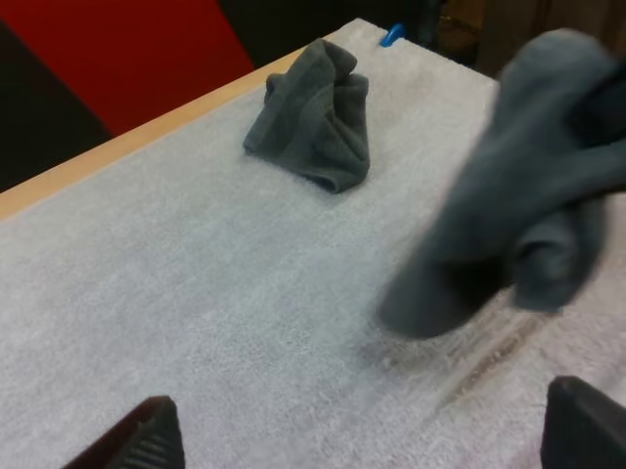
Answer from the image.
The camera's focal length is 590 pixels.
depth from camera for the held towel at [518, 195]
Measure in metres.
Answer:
I'd estimate 0.250 m.
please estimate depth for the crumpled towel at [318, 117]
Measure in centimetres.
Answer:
56.0 cm, roughly.
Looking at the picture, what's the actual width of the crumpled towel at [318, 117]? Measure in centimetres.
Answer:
It's about 11.1 cm across.
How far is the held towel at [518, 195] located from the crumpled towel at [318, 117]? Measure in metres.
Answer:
I get 0.337 m.
